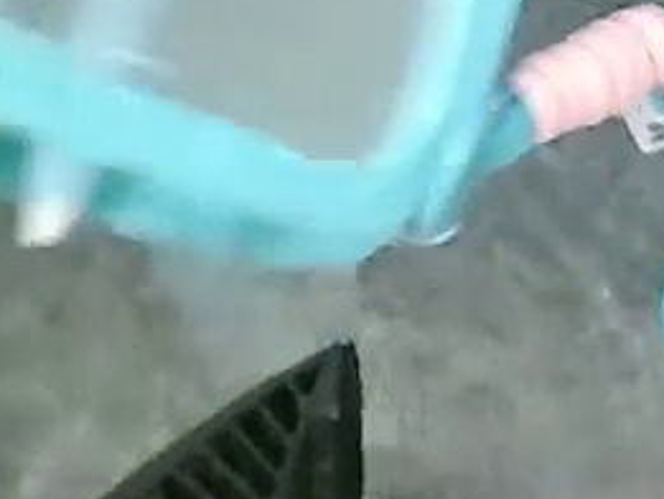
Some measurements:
Quick one: depth of the point at (x=227, y=278) in inches?
Answer:
About 9.6 in.
camera to the point at (x=652, y=189) distance pls
[inches]
Answer:
About 9.3 in.
Give me the range from the camera to the point at (x=596, y=182). [inches]
Answer:
About 9.3 in.
How far back from the lens is the point at (x=220, y=296) in inches?
Answer:
About 9.6 in.
how far is it the point at (x=227, y=278) to the point at (x=502, y=189)
[inches]
Answer:
About 2.4 in.
Depth reading at the point at (x=174, y=250) in inches?
Answer:
About 9.6 in.
